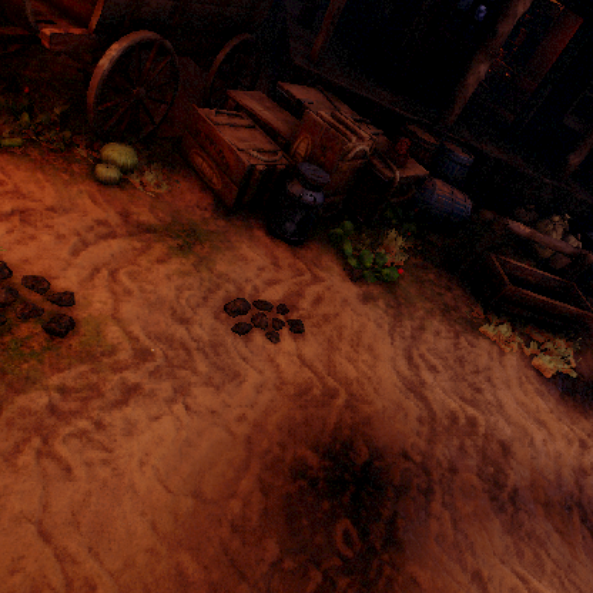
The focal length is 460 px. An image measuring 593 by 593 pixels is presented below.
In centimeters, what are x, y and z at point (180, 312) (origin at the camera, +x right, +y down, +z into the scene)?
(-87, 13, 356)

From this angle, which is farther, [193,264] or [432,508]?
[193,264]

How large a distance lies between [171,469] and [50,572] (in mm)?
711

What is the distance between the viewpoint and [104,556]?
7.41 feet

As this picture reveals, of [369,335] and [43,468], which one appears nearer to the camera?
[43,468]

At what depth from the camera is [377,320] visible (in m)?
4.48

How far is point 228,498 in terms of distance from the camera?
2677mm

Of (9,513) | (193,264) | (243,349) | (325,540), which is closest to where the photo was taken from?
(9,513)

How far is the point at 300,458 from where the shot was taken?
3.04 meters

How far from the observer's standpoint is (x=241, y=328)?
11.9 feet

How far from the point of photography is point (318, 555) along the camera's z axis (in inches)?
103

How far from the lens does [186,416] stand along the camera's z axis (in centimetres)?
292

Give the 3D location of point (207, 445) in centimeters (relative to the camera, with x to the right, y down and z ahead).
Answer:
(-54, 92, 286)

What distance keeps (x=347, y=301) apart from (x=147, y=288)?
74.2 inches

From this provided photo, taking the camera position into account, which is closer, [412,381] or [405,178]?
[412,381]

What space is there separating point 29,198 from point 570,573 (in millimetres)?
5035

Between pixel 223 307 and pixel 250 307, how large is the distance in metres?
0.22

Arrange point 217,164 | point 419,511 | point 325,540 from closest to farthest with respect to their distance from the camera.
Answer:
1. point 325,540
2. point 419,511
3. point 217,164

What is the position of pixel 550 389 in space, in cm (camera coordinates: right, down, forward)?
(282, 103, 480)

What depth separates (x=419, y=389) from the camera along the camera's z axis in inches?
157

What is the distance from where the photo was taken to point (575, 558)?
326 centimetres

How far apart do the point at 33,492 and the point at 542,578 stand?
10.7ft

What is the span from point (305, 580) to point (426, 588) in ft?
2.63
